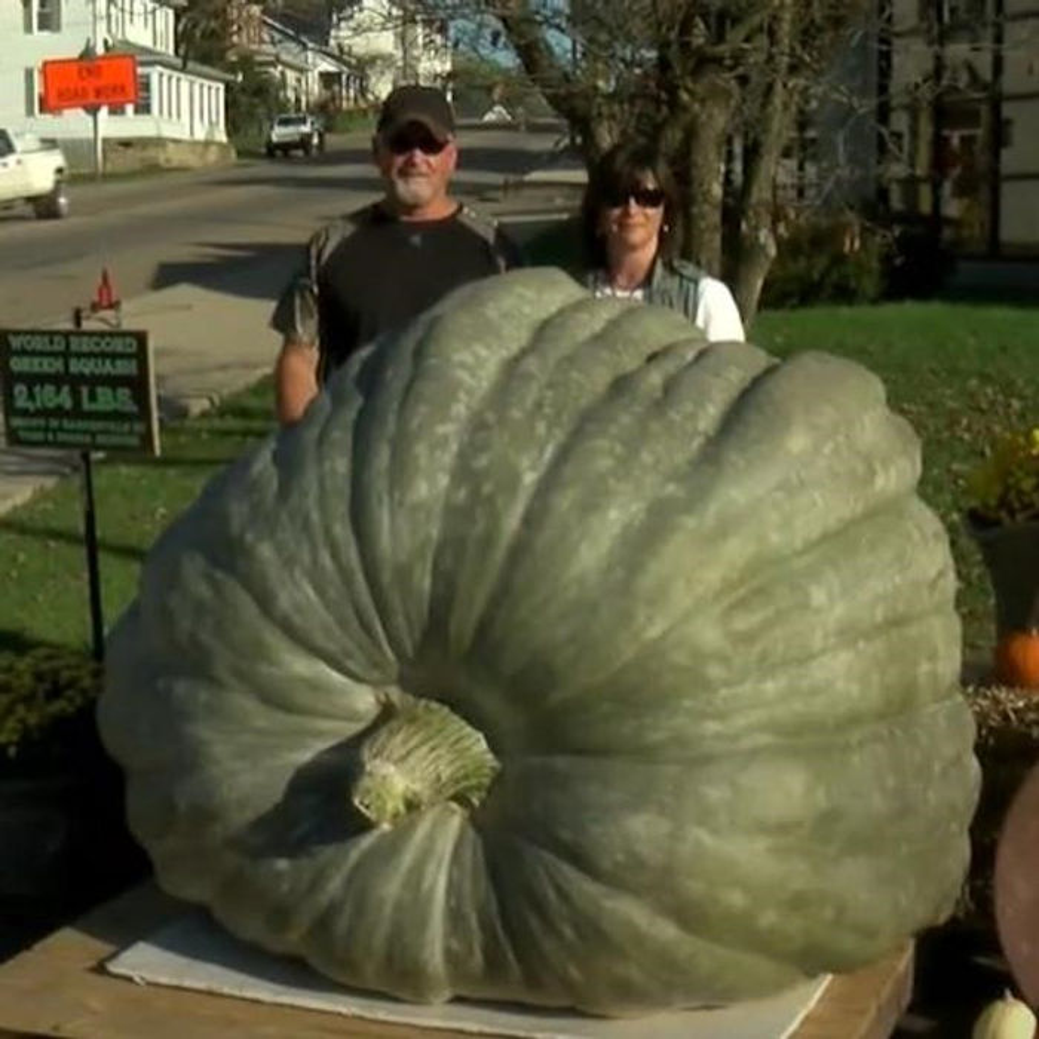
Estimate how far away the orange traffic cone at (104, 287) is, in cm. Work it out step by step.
Edges: (107, 268), (93, 312)
Real size ≈ 26.7 cm
Size in the image = sqrt((107 - 93)^2 + (312 - 268)^2) = 46 px
Focal length ≈ 2300 px
Depth = focal length * real size / size in the image = 2300 * 26.7 / 46 = 1335.0 cm
